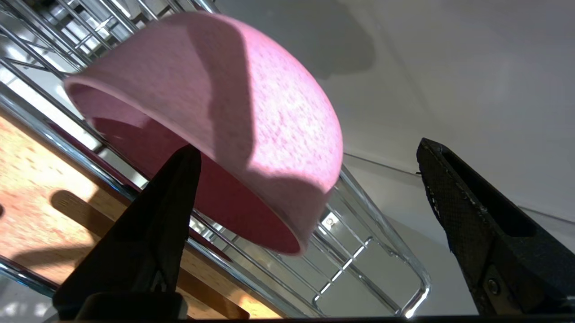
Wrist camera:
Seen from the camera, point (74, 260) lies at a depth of 12.2cm.
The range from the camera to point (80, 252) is 12.2cm.
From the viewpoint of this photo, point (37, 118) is 10.9cm away.
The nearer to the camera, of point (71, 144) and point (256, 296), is point (71, 144).
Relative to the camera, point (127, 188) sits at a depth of 12.5cm.
